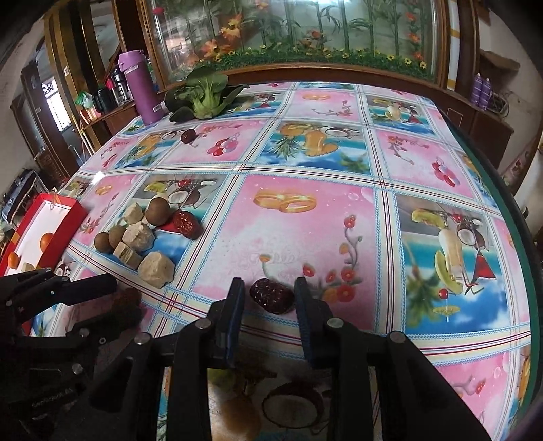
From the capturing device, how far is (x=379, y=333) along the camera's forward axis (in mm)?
101

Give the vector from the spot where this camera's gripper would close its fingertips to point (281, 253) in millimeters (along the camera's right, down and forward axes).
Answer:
(7, -19, 17)

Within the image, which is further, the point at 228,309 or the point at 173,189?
the point at 173,189

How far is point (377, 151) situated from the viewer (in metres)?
0.22

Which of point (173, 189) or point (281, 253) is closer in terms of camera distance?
point (281, 253)

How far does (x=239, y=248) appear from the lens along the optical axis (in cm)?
15.4

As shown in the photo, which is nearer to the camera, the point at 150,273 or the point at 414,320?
the point at 414,320

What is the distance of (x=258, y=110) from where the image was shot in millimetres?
337

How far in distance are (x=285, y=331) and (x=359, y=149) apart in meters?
0.21

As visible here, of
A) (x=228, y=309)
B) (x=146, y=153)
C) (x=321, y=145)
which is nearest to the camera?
(x=228, y=309)

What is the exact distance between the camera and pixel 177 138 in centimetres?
31.1

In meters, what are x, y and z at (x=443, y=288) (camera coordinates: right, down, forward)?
(0.126, 0.043, 0.108)

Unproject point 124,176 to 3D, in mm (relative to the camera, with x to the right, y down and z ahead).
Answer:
(-223, -82, 260)

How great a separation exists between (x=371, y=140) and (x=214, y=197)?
210mm

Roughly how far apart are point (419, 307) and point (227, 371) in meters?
0.13

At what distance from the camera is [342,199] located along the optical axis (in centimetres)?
17.2

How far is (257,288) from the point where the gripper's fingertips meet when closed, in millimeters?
13

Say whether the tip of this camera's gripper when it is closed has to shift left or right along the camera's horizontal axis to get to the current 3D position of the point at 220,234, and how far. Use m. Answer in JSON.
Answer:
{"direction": "left", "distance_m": 0.040}

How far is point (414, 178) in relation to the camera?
0.18 meters

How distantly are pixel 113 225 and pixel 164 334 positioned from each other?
15.4cm

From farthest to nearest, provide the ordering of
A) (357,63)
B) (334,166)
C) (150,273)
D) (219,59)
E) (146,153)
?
(219,59), (357,63), (146,153), (334,166), (150,273)

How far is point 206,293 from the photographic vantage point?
0.437 ft

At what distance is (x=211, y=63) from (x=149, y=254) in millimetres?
1347

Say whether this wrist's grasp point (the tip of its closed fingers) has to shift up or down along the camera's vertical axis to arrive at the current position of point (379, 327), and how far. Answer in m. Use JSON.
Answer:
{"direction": "down", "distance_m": 0.023}

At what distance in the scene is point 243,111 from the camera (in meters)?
0.34

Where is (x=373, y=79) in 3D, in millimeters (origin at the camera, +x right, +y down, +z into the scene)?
(556, -800, 798)

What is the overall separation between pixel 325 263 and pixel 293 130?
203mm
